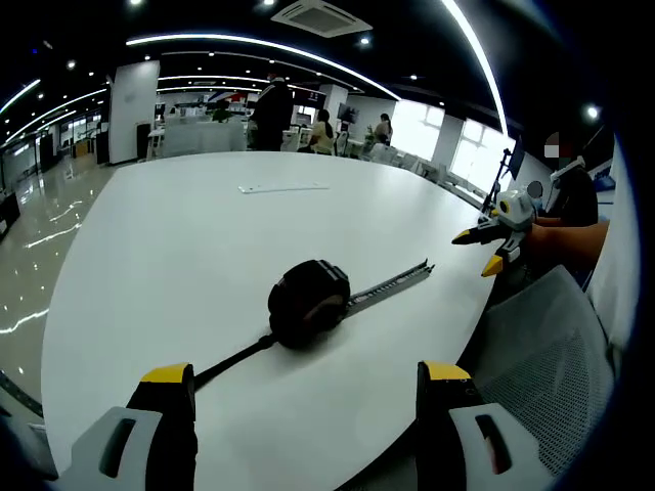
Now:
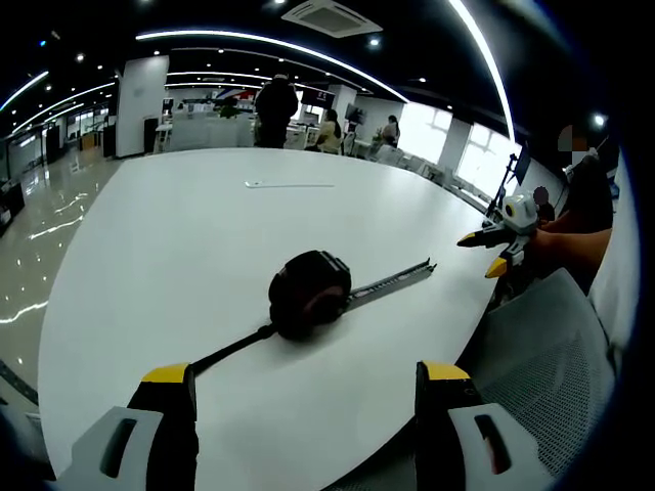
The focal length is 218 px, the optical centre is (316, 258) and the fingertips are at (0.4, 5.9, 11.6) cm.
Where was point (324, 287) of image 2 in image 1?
[324, 297]
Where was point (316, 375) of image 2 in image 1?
[318, 383]
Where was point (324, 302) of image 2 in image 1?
[324, 311]
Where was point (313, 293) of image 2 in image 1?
[313, 303]
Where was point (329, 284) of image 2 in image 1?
[328, 294]
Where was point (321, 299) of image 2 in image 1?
[322, 308]
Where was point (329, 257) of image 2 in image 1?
[327, 266]
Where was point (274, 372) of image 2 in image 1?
[276, 381]
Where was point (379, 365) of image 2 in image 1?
[380, 369]
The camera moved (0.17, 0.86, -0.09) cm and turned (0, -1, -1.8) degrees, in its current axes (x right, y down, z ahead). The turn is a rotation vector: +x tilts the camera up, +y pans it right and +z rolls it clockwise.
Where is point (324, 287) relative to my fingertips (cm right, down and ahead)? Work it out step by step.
Match in image 1: (324, 297)
Lens distortion: small
With the camera's turn undone = (324, 297) rotated by (0, 1, 1.8) degrees = (327, 297)
Shift in y = 297 - 287 = 10 px
Pixels from centre = 297 - 258 = 39 px
Depth = (focal length * move down - pixels from centre * move ahead) / shift = (218 * 0.86 - 39 * (-0.09)) / 10 = (187.48 - (-3.51)) / 10 = 190.99 / 10 = 19.1 cm
Right of the camera = (x - centre x) * depth / focal length = (324 - 316) * 19.1 / 218 = 0.7 cm
Down from the camera = (y - centre y) * depth / focal length = (287 - 258) * 19.1 / 218 = 2.5 cm
From the fingertips = (right, down, depth) - fingertips = (0.7, 2.5, 19.1) - (0.4, 5.9, 11.6) = (0.3, -3.4, 7.5) cm
Would closing now pinch that exact spot? no
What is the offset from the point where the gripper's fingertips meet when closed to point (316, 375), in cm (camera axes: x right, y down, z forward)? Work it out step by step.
Match in image 1: (318, 383)
Lens distortion: too large to triangulate
Depth ~ 19.5 cm
Right of the camera ~ 0.0 cm
Down from the camera ~ 11.8 cm
From the fingertips = (right, down, depth) - fingertips = (0.0, 11.8, 19.5) - (0.4, 5.9, 11.6) = (-0.4, 5.9, 7.9) cm
Would closing now pinch that exact spot? no
